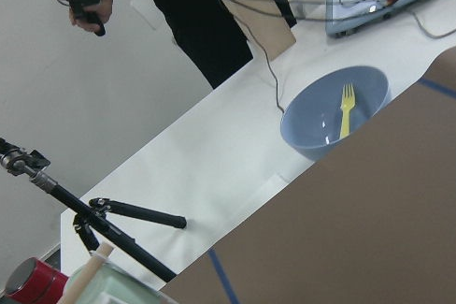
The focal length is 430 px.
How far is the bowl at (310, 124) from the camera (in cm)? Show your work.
Actual size ≈ 19.0 cm
Edge pixels: (287, 142), (379, 70)
Apparent size = √((379 - 287)² + (142 - 70)²) = 117 px
Distance = focal length · actual size / apparent size = 430 · 19.0 / 117 = 69.8 cm
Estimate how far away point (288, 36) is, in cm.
112.5
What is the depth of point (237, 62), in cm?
148.8
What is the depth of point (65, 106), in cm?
217.2
